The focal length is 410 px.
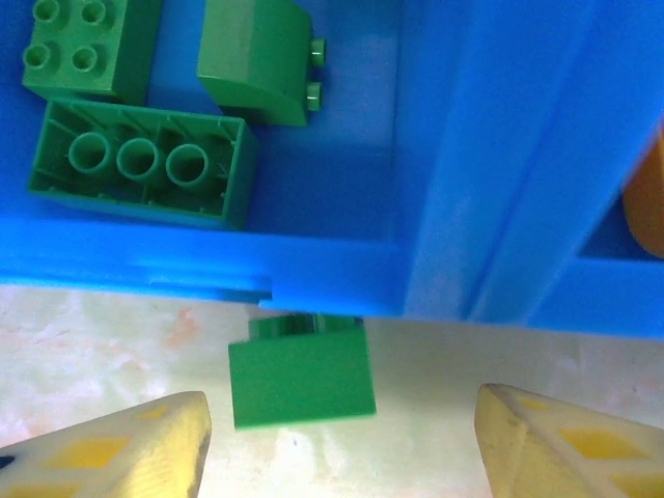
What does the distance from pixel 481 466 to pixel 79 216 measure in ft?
0.532

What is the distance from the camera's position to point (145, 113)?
0.122 meters

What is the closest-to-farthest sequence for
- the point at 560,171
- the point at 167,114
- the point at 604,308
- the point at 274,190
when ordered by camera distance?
the point at 560,171 < the point at 604,308 < the point at 167,114 < the point at 274,190

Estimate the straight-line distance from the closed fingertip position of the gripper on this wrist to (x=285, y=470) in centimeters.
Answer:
5.7

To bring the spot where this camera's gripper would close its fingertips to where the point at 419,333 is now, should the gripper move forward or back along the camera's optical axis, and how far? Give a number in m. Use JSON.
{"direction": "forward", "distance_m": 0.042}

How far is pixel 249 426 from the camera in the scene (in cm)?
8.9

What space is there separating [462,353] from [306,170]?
0.081 m

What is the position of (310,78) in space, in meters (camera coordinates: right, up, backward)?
(-0.008, 0.059, -0.139)

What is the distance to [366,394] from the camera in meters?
0.088

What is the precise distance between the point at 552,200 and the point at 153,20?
0.505 ft

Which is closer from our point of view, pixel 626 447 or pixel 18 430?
pixel 626 447

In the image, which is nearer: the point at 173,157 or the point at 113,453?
the point at 113,453

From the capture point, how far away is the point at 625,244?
0.425 ft

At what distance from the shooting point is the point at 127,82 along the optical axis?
136 millimetres

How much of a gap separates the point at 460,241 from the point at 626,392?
0.110 metres

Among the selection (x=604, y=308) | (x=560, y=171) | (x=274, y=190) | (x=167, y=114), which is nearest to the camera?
(x=560, y=171)

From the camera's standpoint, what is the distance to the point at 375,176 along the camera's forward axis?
5.48 inches

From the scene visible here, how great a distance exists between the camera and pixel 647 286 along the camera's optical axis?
0.079m

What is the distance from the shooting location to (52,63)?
129 millimetres

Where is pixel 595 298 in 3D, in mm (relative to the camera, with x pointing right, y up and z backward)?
(52, -10, -79)

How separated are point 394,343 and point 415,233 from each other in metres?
0.077

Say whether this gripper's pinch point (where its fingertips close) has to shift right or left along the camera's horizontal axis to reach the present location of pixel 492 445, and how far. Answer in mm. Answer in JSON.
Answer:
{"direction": "right", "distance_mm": 31}

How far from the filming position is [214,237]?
87mm

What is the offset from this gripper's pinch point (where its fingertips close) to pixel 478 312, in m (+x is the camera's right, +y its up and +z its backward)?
(0.026, 0.024, 0.016)

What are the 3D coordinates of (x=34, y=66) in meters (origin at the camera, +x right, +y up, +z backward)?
(-0.096, 0.058, -0.128)

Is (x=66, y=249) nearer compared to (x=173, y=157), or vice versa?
(x=66, y=249)

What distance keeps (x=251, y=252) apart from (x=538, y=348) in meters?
0.101
